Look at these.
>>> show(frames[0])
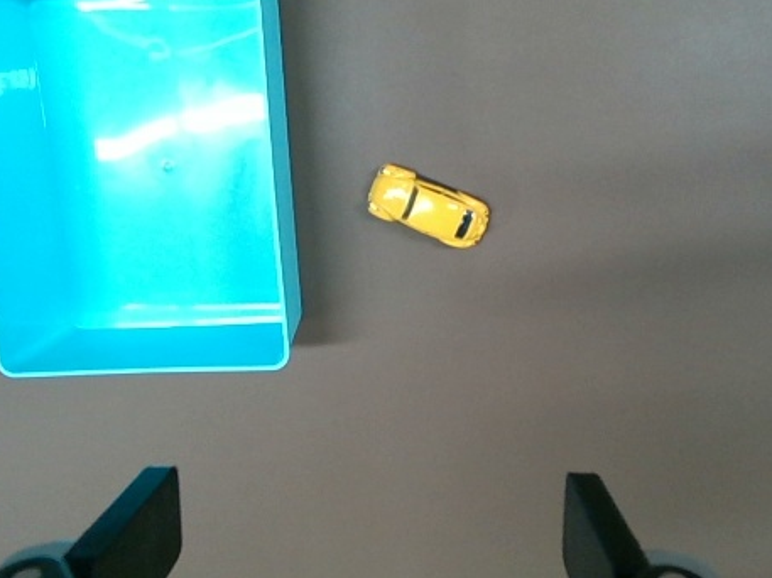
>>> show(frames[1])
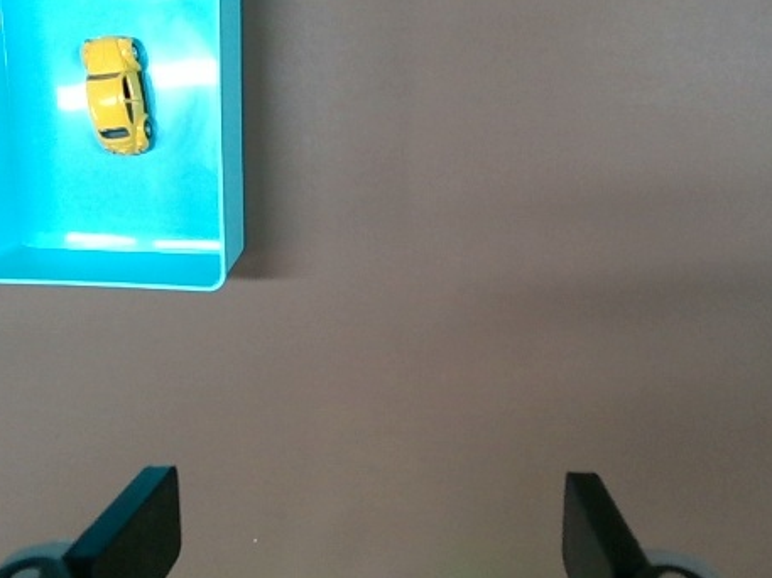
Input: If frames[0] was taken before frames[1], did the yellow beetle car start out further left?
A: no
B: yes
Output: A
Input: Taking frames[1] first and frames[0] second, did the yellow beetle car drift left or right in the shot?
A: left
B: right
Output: B
